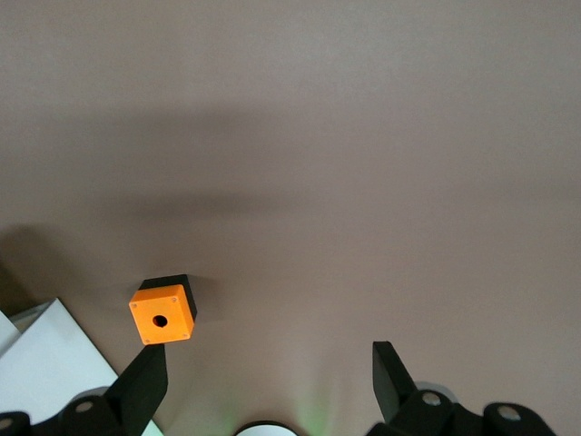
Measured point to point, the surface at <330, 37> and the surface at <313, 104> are 0.08 m apart.
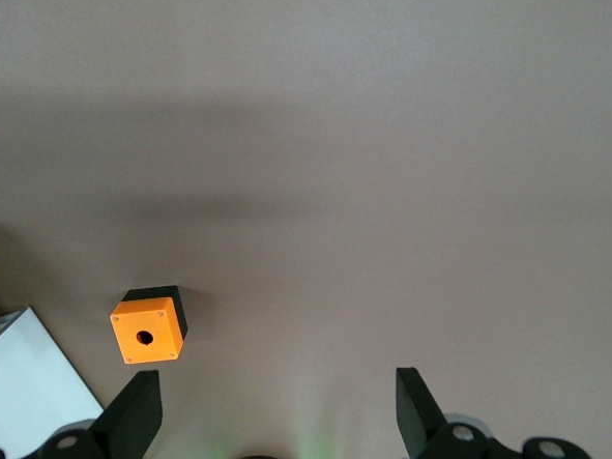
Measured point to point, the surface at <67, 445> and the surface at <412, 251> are 0.50 m apart.
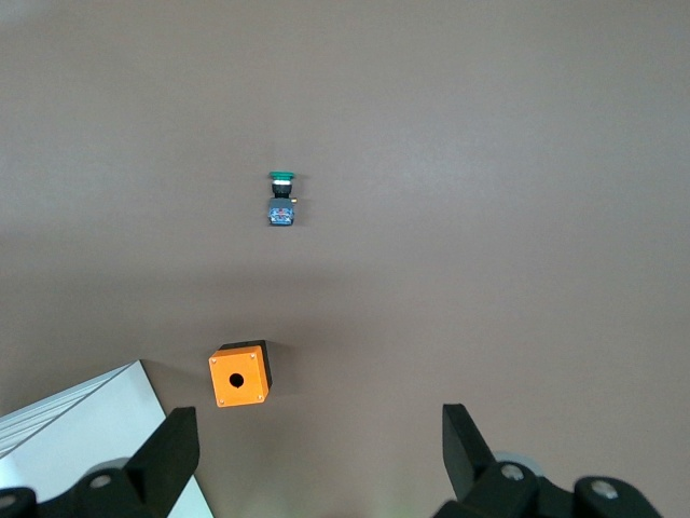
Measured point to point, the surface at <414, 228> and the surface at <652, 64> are 0.41 m apart.
